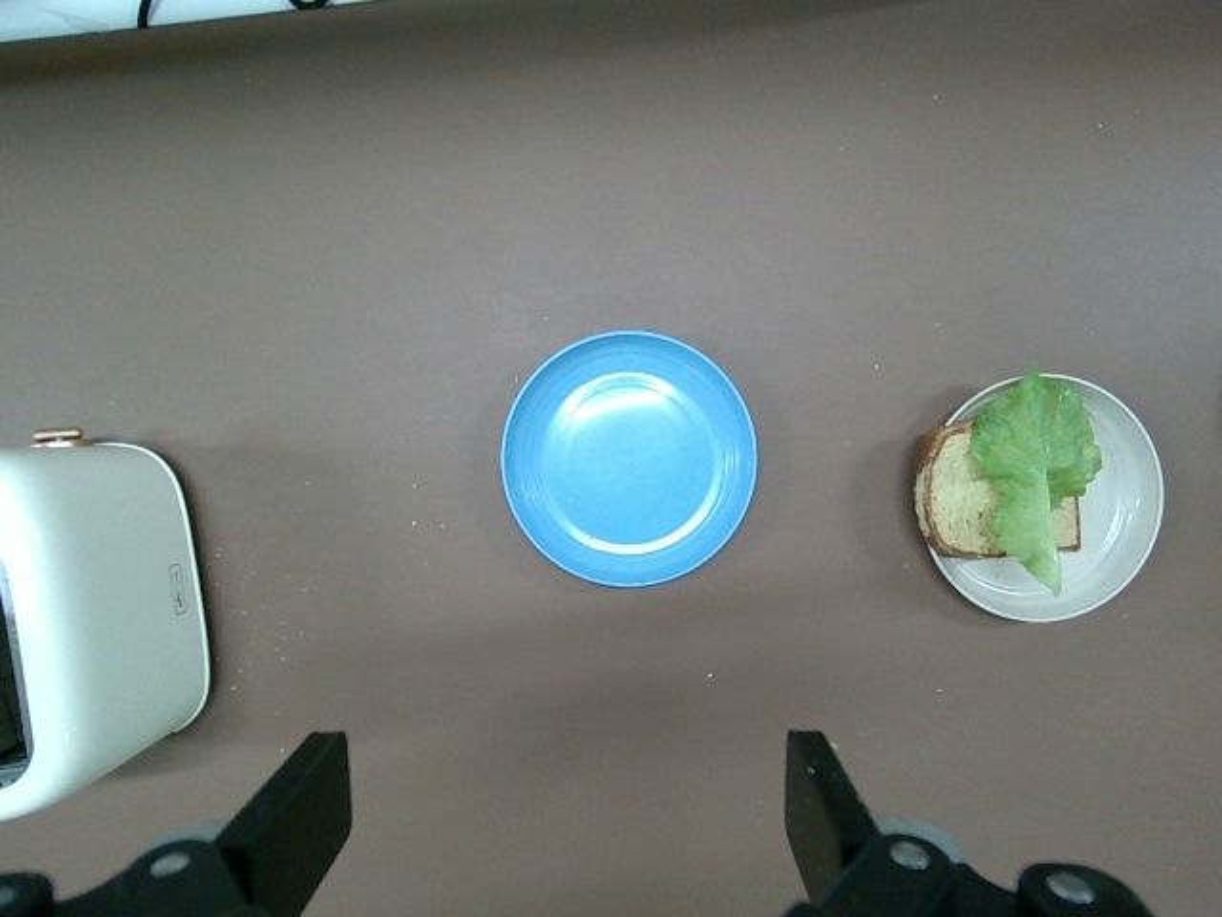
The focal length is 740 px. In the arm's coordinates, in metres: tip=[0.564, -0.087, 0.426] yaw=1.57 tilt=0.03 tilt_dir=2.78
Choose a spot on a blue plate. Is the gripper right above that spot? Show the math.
Blue plate: pixel (631, 434)
Spot straight below the gripper: (599, 513)
Error right in the picture ≈ 0.027 m
Error up in the picture ≈ 0.062 m
Picture right, in the arm's axes = (cos(yaw), sin(yaw)) = (cos(1.57), sin(1.57)) = (0.001, 1.000)
Picture up, in the arm's axes = (-sin(yaw), cos(yaw)) = (-1.000, 0.001)
Move = error right * picture right + error up * picture up = 0.027 * (0.001, 1.000) + 0.062 * (-1.000, 0.001) = (-0.062, 0.027) m
Goal = tip + move = (0.564, -0.087) + (-0.062, 0.027) = (0.502, -0.060) m
Distance to move = sqrt((-0.062)^2 + 0.027^2) = 0.068 m
Lined up (within 0.02 m)? 0.068 >= 0.02, so no
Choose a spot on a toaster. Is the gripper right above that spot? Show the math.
Toaster: pixel (104, 639)
Spot straight below the gripper: (599, 513)
Error right in the picture ≈ -0.314 m
Error up in the picture ≈ -0.058 m
Picture right, in the arm's axes = (cos(yaw), sin(yaw)) = (cos(1.57), sin(1.57)) = (0.001, 1.000)
Picture up, in the arm's axes = (-sin(yaw), cos(yaw)) = (-1.000, 0.001)
Move = error right * picture right + error up * picture up = -0.314 * (0.001, 1.000) + (-0.058) * (-1.000, 0.001) = (0.058, -0.314) m
Goal = tip + move = (0.564, -0.087) + (0.058, -0.314) = (0.622, -0.401) m
Distance to move = sqrt(0.058^2 + (-0.314)^2) = 0.319 m
Lined up (within 0.02 m)? 0.319 >= 0.02, so no
